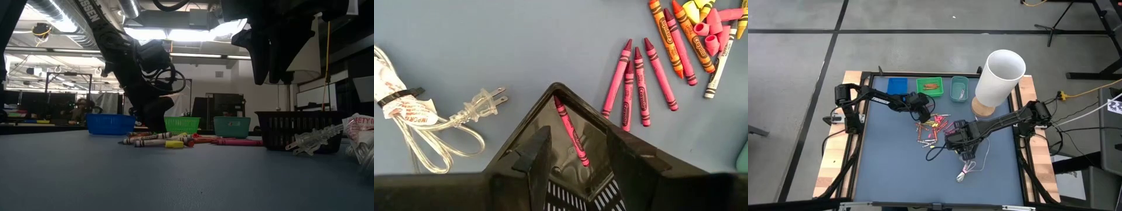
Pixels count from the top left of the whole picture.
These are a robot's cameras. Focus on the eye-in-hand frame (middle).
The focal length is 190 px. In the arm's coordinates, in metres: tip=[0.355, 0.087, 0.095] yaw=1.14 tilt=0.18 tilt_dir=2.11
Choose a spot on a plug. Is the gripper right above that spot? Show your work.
Plug: at (482, 102)
Where the gripper would land: (561, 103)
Gap right in the picture ~ -0.074 m
Gap up in the picture ~ 0.007 m
Picture right, in the arm's axes = (cos(yaw), sin(yaw)) = (cos(1.14), sin(1.14)) = (0.418, 0.909)
Picture up, in the arm's axes = (-sin(yaw), cos(yaw)) = (-0.909, 0.418)
Move = gap right * picture right + gap up * picture up = -0.074 * (0.418, 0.909) + 0.007 * (-0.909, 0.418) = (-0.037, -0.064) m
Target = tip + move = (0.355, 0.087) + (-0.037, -0.064) = (0.318, 0.023) m
Length of the move = sqrt((-0.037)**2 + (-0.064)**2) = 0.074 m
Lined up (within 0.02 m)? 0.074 >= 0.02, so no
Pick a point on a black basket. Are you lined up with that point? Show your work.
Black basket: at (573, 175)
Where the gripper would land: (561, 103)
Gap right in the picture ~ 0.016 m
Gap up in the picture ~ -0.090 m
Picture right, in the arm's axes = (cos(yaw), sin(yaw)) = (cos(1.14), sin(1.14)) = (0.418, 0.909)
Picture up, in the arm's axes = (-sin(yaw), cos(yaw)) = (-0.909, 0.418)
Move = gap right * picture right + gap up * picture up = 0.016 * (0.418, 0.909) + (-0.090) * (-0.909, 0.418) = (0.088, -0.023) m
Target = tip + move = (0.355, 0.087) + (0.088, -0.023) = (0.443, 0.064) m
Length of the move = sqrt(0.088**2 + (-0.023)**2) = 0.091 m
Lined up (within 0.02 m)? 0.091 >= 0.02, so no
